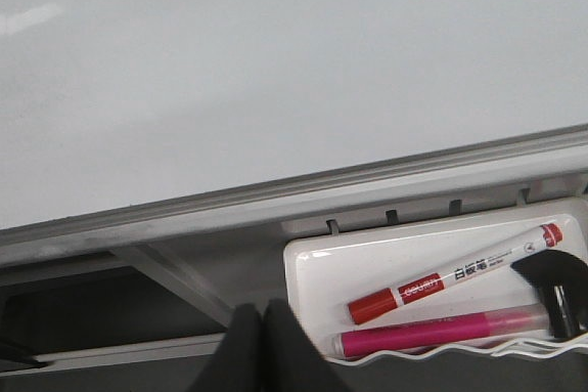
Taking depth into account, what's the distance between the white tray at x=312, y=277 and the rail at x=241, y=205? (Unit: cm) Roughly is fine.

15 centimetres

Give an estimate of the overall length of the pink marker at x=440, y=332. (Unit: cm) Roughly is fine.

13 centimetres

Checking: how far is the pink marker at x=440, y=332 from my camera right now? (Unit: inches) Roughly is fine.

13 inches

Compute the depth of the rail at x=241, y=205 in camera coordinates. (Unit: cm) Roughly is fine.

23 centimetres

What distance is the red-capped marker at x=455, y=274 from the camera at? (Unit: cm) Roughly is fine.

33 centimetres

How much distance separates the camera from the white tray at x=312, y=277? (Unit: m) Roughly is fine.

0.36 metres

